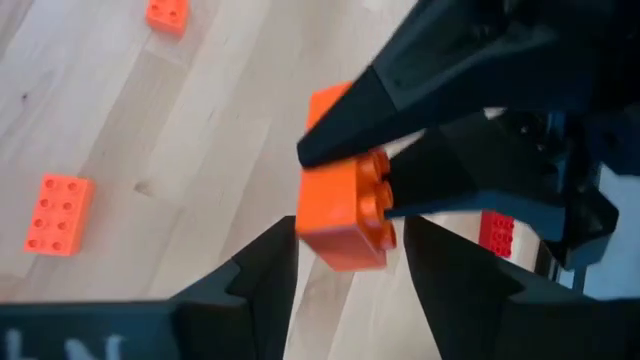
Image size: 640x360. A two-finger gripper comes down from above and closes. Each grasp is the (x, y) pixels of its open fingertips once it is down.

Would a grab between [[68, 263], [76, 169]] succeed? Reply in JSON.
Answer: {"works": true}

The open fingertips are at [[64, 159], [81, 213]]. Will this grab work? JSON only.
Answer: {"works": false, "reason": "finger_hits_object"}

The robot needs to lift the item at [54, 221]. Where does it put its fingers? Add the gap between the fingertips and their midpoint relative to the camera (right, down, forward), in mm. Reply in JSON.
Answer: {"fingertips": [[27, 209], [100, 219]], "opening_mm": 55, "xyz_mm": [-218, 30, 277]}

